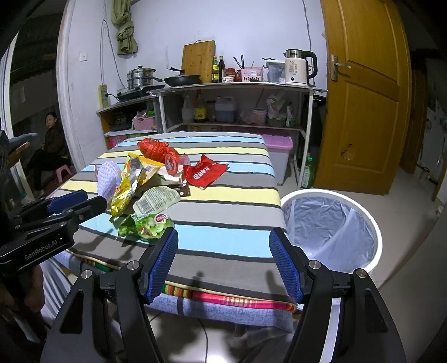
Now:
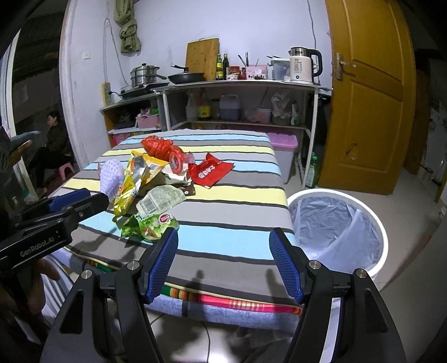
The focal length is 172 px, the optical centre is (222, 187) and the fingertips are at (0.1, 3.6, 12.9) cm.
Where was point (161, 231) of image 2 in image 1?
[157, 230]
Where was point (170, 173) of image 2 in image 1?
[166, 174]
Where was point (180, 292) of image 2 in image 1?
[175, 289]
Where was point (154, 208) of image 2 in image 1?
[150, 208]
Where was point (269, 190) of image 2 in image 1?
[263, 190]
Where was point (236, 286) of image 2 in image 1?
[234, 284]
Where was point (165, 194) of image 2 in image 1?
[161, 194]
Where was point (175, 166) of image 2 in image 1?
[170, 167]
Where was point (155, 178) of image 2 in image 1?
[151, 179]
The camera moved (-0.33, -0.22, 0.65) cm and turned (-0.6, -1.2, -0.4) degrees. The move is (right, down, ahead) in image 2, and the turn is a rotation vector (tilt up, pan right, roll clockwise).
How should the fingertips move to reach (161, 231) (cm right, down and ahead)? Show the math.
Match in image 1: (157, 230)
Lens distortion: small
Without the rotation = (157, 230) rotated by (0.6, 1.2, 0.4) degrees = (161, 227)
Parallax in y = 227 − 231 = -4 px, too small to triangulate
Estimated depth ≈ 20.0 cm
Right of the camera ≈ -7.5 cm
Down from the camera ≈ 5.5 cm
Offset = (right, down, depth) − fingertips = (-7.5, 5.5, 20.0) − (0.1, 3.6, 12.9) = (-7.6, 1.9, 7.1) cm
Would closing now pinch that exact spot? no
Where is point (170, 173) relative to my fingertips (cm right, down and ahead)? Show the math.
Match in image 1: (166, 174)
Lens distortion: small
Without the rotation = (166, 174) rotated by (0.6, 1.2, 0.4) degrees = (170, 172)
Parallax in y = 172 − 173 = -1 px, too small to triangulate
Estimated depth ≈ 29.8 cm
Right of the camera ≈ -9.2 cm
Down from the camera ≈ -2.5 cm
Offset = (right, down, depth) − fingertips = (-9.2, -2.5, 29.8) − (0.1, 3.6, 12.9) = (-9.3, -6.1, 16.9) cm
Would closing now pinch that exact spot? no
